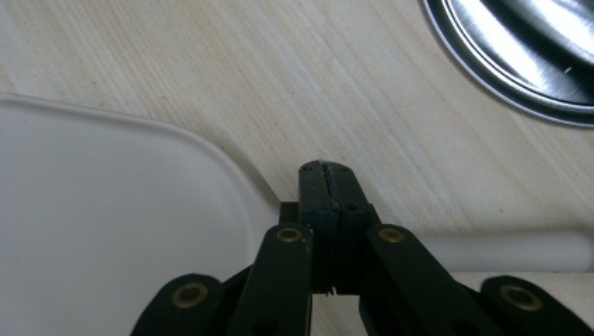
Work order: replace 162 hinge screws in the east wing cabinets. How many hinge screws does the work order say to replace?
162 screws
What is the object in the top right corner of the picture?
It is a shiny, round metal object with a raised rim, only partly in view.
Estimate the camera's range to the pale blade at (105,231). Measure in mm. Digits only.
114
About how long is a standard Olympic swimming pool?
50 metres
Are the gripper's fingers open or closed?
The fingers are closed together.
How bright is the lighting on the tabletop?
Fairly soft and dim
